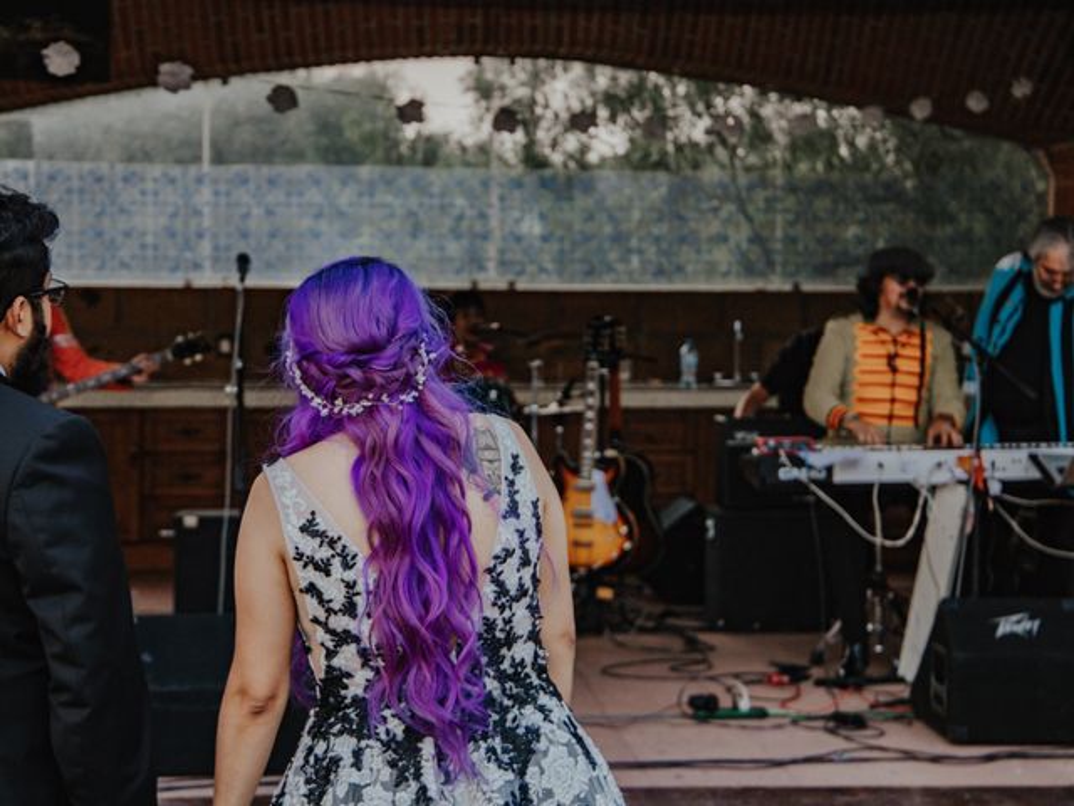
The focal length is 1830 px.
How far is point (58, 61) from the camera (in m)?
8.51
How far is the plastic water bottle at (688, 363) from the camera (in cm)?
1071.1
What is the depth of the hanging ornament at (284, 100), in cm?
907.8
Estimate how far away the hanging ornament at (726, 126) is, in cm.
1010.9
